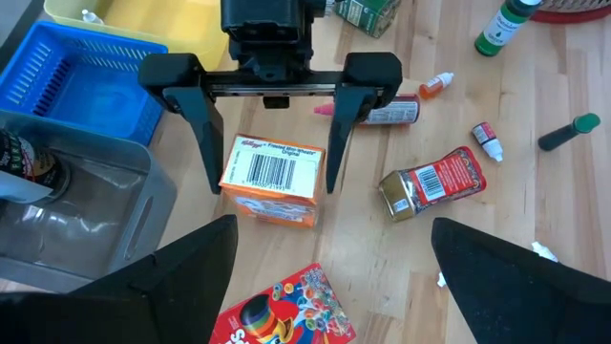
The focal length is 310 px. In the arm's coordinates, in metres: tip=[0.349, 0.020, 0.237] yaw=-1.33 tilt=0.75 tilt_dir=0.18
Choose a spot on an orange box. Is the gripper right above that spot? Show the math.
Orange box: pixel (271, 180)
Spot straight below the gripper: (310, 277)
Gap right in the image ≈ -0.031 m
Gap up in the image ≈ 0.052 m
Image right, in the arm's axes = (cos(yaw), sin(yaw)) = (cos(-1.33), sin(-1.33)) = (0.238, -0.971)
Image up, in the arm's axes = (-sin(yaw), cos(yaw)) = (0.971, 0.238)
Move = gap right · image right + gap up · image up = -0.031 · (0.238, -0.971) + 0.052 · (0.971, 0.238) = (0.043, 0.042) m
Target = tip + move = (0.349, 0.020) + (0.043, 0.042) = (0.392, 0.062) m
Distance to move = √(0.043² + 0.042²) = 0.060 m
Lined up (within 0.02 m)? 0.060 ≥ 0.02, so no
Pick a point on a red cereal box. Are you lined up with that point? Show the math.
Red cereal box: pixel (271, 320)
Spot straight below the gripper: (310, 277)
Gap right in the image ≈ -0.035 m
Gap up in the image ≈ -0.036 m
Image right, in the arm's axes = (cos(yaw), sin(yaw)) = (cos(-1.33), sin(-1.33)) = (0.238, -0.971)
Image up, in the arm's axes = (-sin(yaw), cos(yaw)) = (0.971, 0.238)
Move = gap right · image right + gap up · image up = -0.035 · (0.238, -0.971) + (-0.036) · (0.971, 0.238) = (-0.043, 0.025) m
Target = tip + move = (0.349, 0.020) + (-0.043, 0.025) = (0.306, 0.045) m
Distance to move = √((-0.043)² + 0.025²) = 0.050 m
Lined up (within 0.02 m)? 0.050 ≥ 0.02, so no
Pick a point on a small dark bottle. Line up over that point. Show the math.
Small dark bottle: pixel (557, 136)
Spot straight below the gripper: (310, 277)
Gap right in the image ≈ 0.282 m
Gap up in the image ≈ 0.151 m
Image right, in the arm's axes = (cos(yaw), sin(yaw)) = (cos(-1.33), sin(-1.33)) = (0.238, -0.971)
Image up, in the arm's axes = (-sin(yaw), cos(yaw)) = (0.971, 0.238)
Move = gap right · image right + gap up · image up = 0.282 · (0.238, -0.971) + 0.151 · (0.971, 0.238) = (0.214, -0.238) m
Target = tip + move = (0.349, 0.020) + (0.214, -0.238) = (0.563, -0.218) m
Distance to move = √(0.214² + (-0.238)²) = 0.320 m
Lined up before the move (within 0.02 m)? 0.320 ≥ 0.02, so no
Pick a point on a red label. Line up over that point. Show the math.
Red label: pixel (439, 182)
Spot straight below the gripper: (310, 277)
Gap right in the image ≈ 0.116 m
Gap up in the image ≈ 0.080 m
Image right, in the arm's axes = (cos(yaw), sin(yaw)) = (cos(-1.33), sin(-1.33)) = (0.238, -0.971)
Image up, in the arm's axes = (-sin(yaw), cos(yaw)) = (0.971, 0.238)
Move = gap right · image right + gap up · image up = 0.116 · (0.238, -0.971) + 0.080 · (0.971, 0.238) = (0.105, -0.094) m
Target = tip + move = (0.349, 0.020) + (0.105, -0.094) = (0.454, -0.074) m
Distance to move = √(0.105² + (-0.094)²) = 0.141 m
Lined up before the move (within 0.02 m)? 0.141 ≥ 0.02, so no
